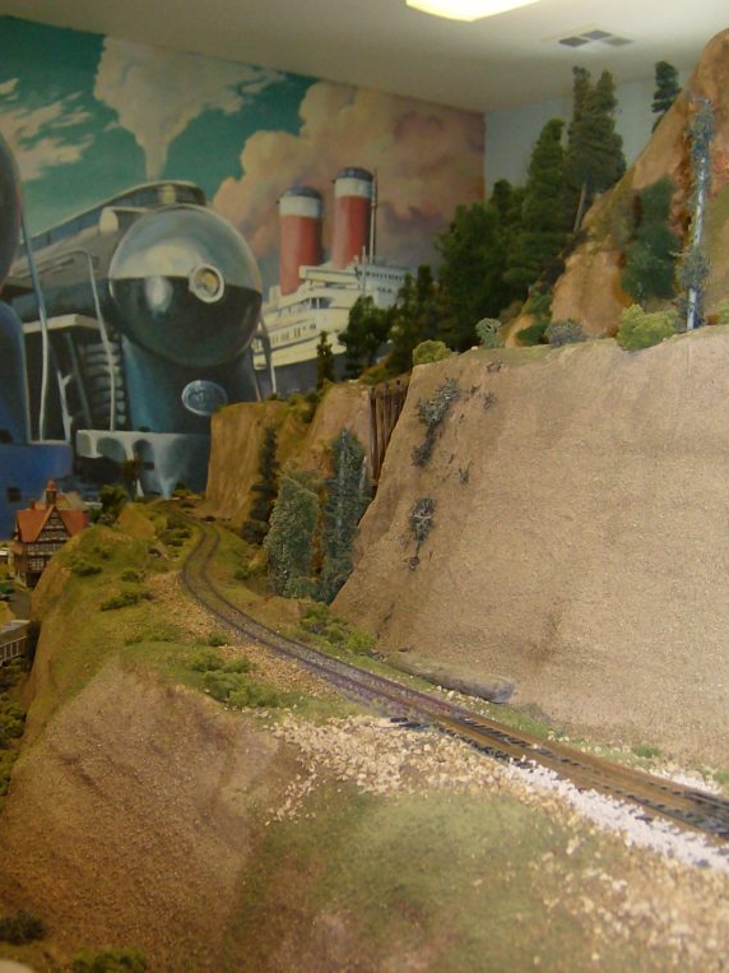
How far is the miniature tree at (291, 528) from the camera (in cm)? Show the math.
Opposite edges: (297, 474), (284, 596)
Physical size: about 7.3 cm
Size in the image = sqrt((297 - 284)^2 + (596 - 474)^2) = 123 px
Focal length: about 1350 px
Depth = focal length * physical size / size in the image = 1350 * 7.3 / 123 = 80.1 cm
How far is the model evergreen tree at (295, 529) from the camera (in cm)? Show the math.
Opposite edges: (297, 474), (285, 596)
Physical size: about 7.3 cm
Size in the image = sqrt((297 - 285)^2 + (596 - 474)^2) = 123 px
Depth = focal length * physical size / size in the image = 1350 * 7.3 / 123 = 80.1 cm
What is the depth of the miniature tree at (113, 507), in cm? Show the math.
Opposite edges: (110, 485), (110, 525)
Physical size: about 4.4 cm
Size in the image = 525 - 485 = 40 px
Depth = focal length * physical size / size in the image = 1350 * 4.4 / 40 = 148.5 cm
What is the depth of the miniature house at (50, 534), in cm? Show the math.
Opposite edges: (81, 499), (15, 573)
Physical size: about 12.1 cm
Size in the image = sqrt((81 - 15)^2 + (573 - 499)^2) = 99 px
Depth = focal length * physical size / size in the image = 1350 * 12.1 / 99 = 165.0 cm
